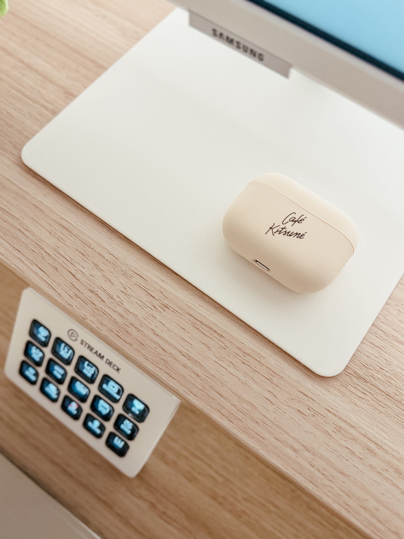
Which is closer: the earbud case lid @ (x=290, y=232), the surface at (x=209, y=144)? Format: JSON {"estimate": "earbud case lid @ (x=290, y=232)"}
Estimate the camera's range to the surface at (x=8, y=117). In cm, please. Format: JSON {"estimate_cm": 39}
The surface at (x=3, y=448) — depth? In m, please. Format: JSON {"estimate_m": 0.45}
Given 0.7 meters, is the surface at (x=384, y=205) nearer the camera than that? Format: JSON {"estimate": true}
